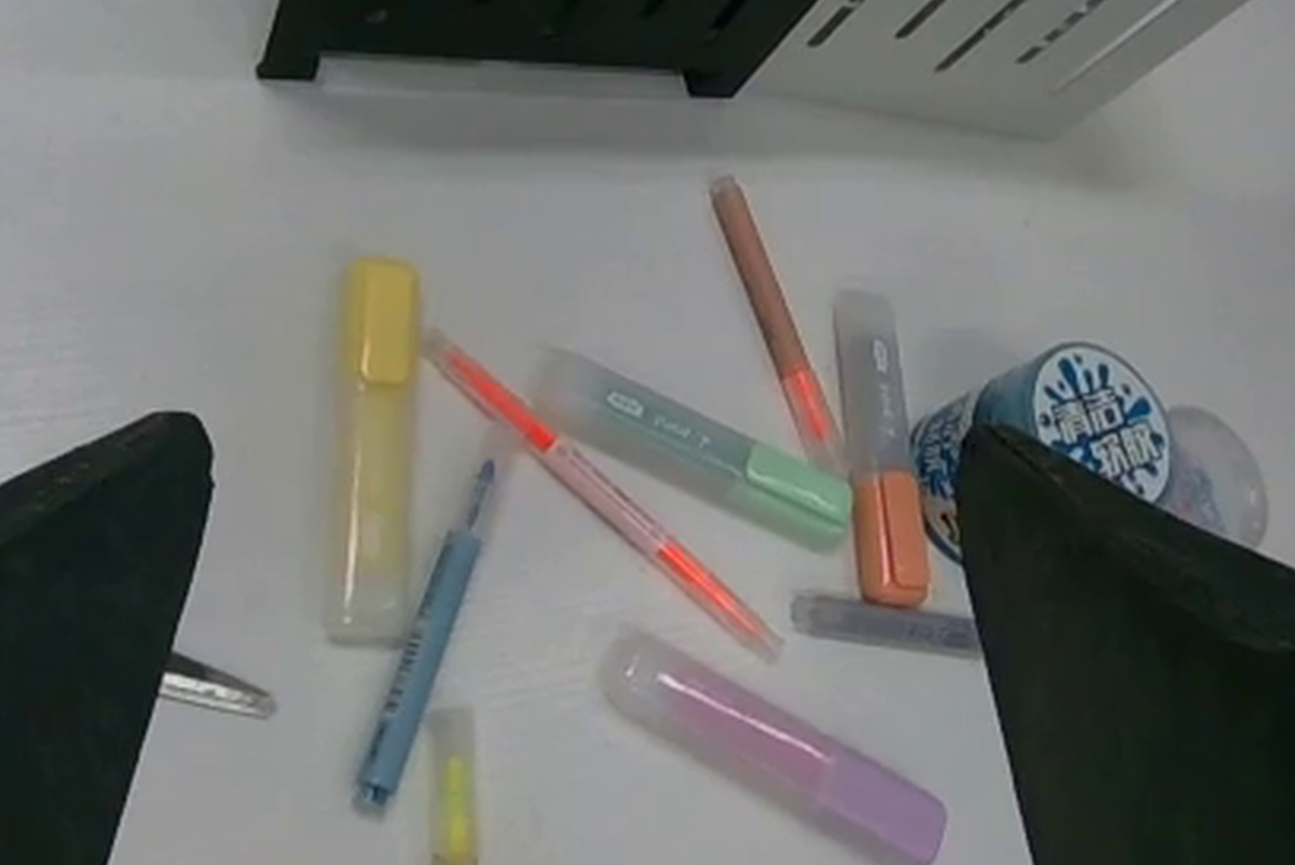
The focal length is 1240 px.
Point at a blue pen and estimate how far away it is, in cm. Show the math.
Location: (460, 549)
Opposite edges: (368, 809), (498, 438)
Apparent span = sqrt((498 - 368)^2 + (809 - 438)^2) = 393 px
Real span: about 11.5 cm
Distance from the camera = focal length * real span / apparent span = 1240 * 11.5 / 393 = 36.3 cm
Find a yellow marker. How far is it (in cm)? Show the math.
Location: (384, 331)
Opposite edges: (367, 642), (381, 262)
Apparent span = sqrt((381 - 367)^2 + (642 - 262)^2) = 380 px
Real span: about 11.4 cm
Distance from the camera = focal length * real span / apparent span = 1240 * 11.4 / 380 = 37.2 cm
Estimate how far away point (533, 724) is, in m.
0.36
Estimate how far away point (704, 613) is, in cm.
40.0
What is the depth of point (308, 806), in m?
0.33
